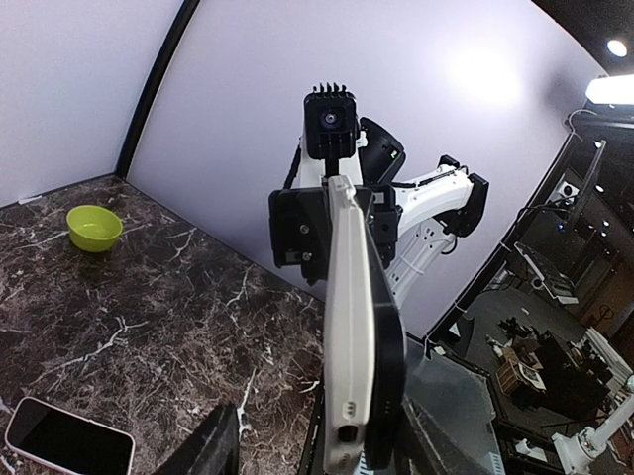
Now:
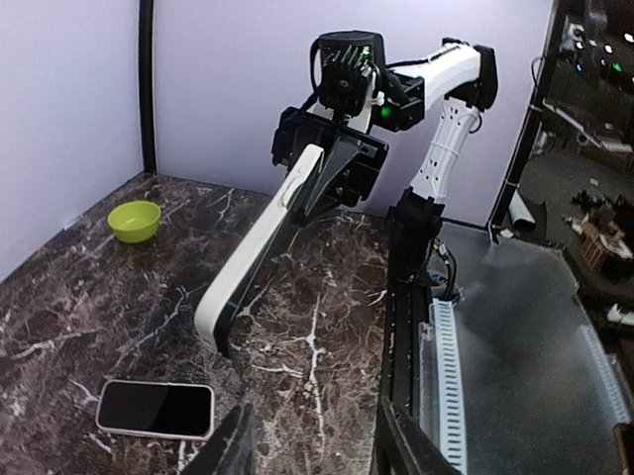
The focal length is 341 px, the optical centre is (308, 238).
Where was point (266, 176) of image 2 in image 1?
[232, 227]
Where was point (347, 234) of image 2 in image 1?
[293, 313]
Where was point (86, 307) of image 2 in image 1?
[19, 302]
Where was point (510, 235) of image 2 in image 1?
[442, 352]
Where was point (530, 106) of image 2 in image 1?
[501, 243]
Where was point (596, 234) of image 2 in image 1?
[516, 360]
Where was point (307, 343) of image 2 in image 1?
[235, 416]
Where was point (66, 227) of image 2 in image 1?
[22, 201]
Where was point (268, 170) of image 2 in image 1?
[235, 222]
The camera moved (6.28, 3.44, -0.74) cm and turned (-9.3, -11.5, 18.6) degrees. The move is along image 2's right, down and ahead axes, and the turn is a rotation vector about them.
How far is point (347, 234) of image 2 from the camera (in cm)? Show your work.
In image 1: (293, 313)
Lens distortion: small
With the camera's turn undone = (293, 313) rotated by (9.3, 11.5, -18.6) degrees = (376, 248)
Parallax in x = 376 − 347 = 29 px
Pixels from centre = 376 − 308 = 68 px
Depth = (focal length × move right − pixels from centre × move ahead) / parallax = (341 × 6.28 − 68 × (-0.74)) / 29 = (2141.48 − (-50.32)) / 29 = 2191.8 / 29 = 75.6 cm
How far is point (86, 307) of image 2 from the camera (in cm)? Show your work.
In image 1: (19, 302)
Lens distortion: too large to triangulate
Depth by eye ≈ 47.5 cm
